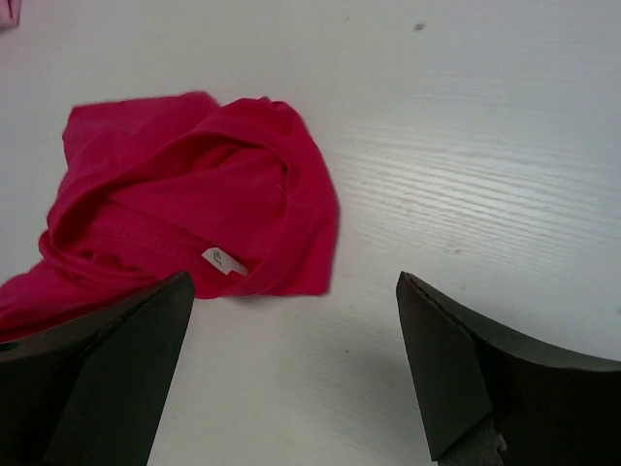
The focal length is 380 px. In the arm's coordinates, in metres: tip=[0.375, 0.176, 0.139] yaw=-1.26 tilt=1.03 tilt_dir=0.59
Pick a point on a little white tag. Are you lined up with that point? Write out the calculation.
Little white tag: pixel (218, 258)
Going straight down, the gripper lands at: (377, 277)
Gap right in the image ≈ -0.101 m
Gap up in the image ≈ 0.012 m
Image right, in the arm's axes = (cos(yaw), sin(yaw)) = (cos(-1.26), sin(-1.26)) = (0.306, -0.952)
Image up, in the arm's axes = (-sin(yaw), cos(yaw)) = (0.952, 0.306)
Move = gap right · image right + gap up · image up = -0.101 · (0.306, -0.952) + 0.012 · (0.952, 0.306) = (-0.019, 0.100) m
Goal = tip + move = (0.375, 0.176) + (-0.019, 0.100) = (0.356, 0.276) m
Distance to move = √((-0.019)² + 0.100²) = 0.102 m
Lined up (within 0.02 m)? 0.102 ≥ 0.02, so no
